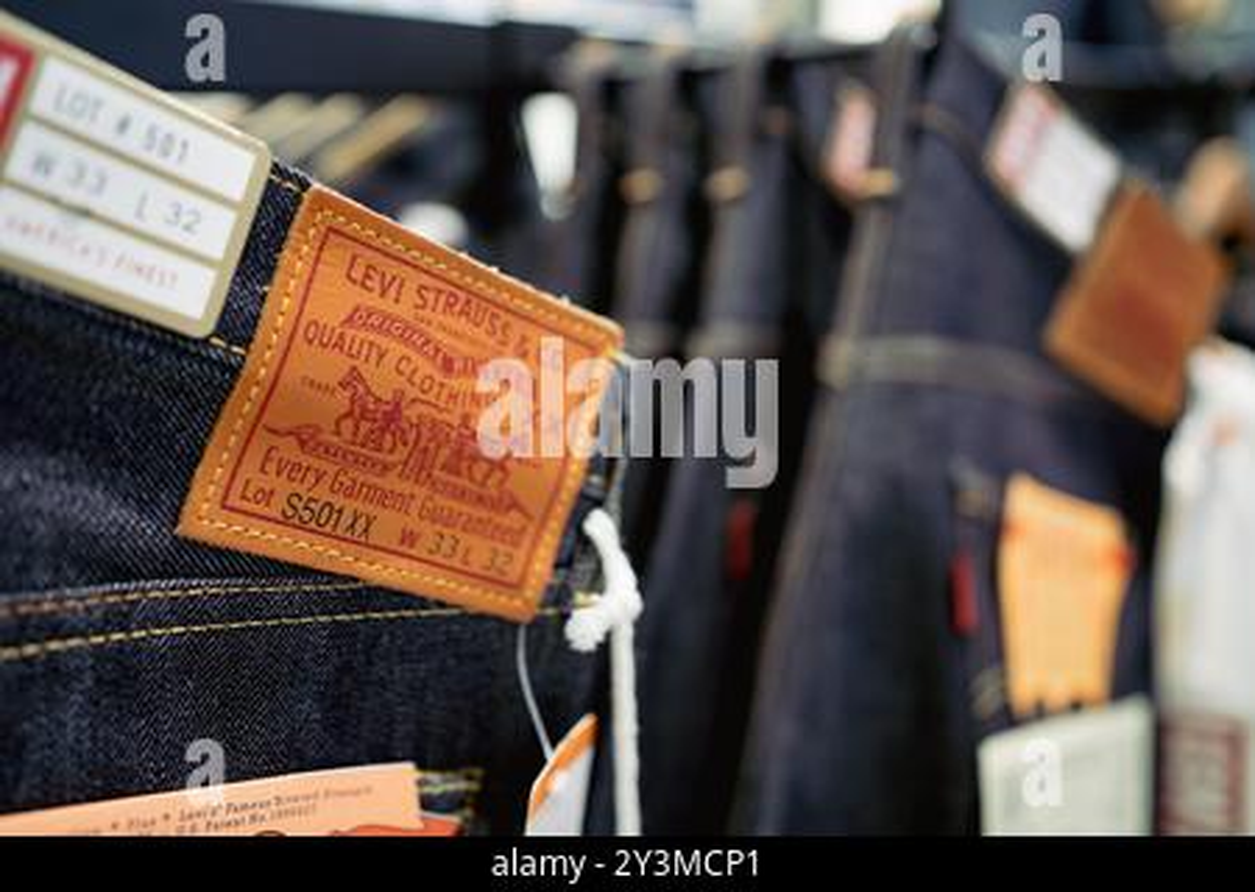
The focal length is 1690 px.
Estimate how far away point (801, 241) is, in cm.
85.1
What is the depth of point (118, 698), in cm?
48.4
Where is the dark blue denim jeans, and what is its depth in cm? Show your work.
Pixel: (930, 491)
Edges: (863, 832), (1002, 79)
Size in the image = sqrt((1002 - 863)^2 + (832 - 79)^2) = 766 px
Physical size ≈ 34.0 cm
Distance from the camera = focal length * physical size / size in the image = 1690 * 34.0 / 766 = 75.0 cm
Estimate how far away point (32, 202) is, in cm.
44.5
